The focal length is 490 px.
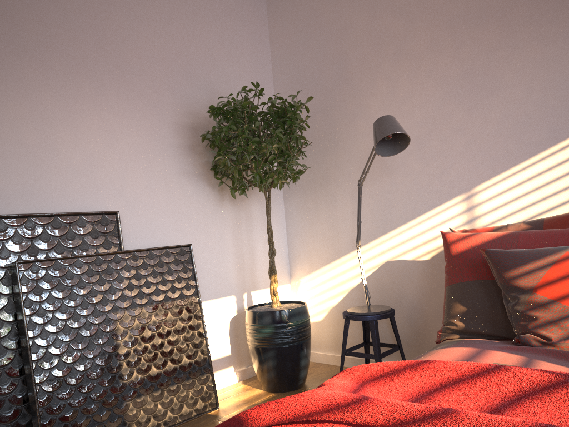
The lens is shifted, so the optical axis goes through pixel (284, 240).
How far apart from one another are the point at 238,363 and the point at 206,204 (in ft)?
3.80

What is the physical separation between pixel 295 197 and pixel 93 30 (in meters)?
1.80

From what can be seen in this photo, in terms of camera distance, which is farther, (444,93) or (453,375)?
(444,93)

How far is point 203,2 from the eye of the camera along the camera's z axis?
3460 millimetres

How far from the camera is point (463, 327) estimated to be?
7.18 ft

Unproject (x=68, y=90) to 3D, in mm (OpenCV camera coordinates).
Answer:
(-1194, -827, 2721)

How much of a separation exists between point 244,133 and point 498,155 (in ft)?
4.91

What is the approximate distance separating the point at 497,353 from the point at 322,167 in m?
2.21

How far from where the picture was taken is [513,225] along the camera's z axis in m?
2.57

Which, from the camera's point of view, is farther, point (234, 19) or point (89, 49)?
point (234, 19)

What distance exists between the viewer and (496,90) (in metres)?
2.80

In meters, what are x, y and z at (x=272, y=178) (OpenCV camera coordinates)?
(-0.08, -0.42, 3.28)

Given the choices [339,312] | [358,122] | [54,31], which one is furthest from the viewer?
[339,312]

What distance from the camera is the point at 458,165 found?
9.77 feet

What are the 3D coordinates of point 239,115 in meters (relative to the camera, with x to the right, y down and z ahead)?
(-0.28, -0.78, 3.06)

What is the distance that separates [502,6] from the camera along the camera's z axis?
2.74 meters

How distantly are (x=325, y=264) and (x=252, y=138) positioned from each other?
1.23 metres

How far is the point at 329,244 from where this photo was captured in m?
3.69

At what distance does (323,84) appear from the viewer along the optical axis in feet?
11.9

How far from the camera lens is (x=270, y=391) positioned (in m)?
3.21

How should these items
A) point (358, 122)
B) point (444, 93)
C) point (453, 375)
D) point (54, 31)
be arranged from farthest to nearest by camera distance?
point (358, 122), point (444, 93), point (54, 31), point (453, 375)

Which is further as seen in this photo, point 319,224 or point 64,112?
point 319,224

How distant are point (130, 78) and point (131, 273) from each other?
1203 millimetres
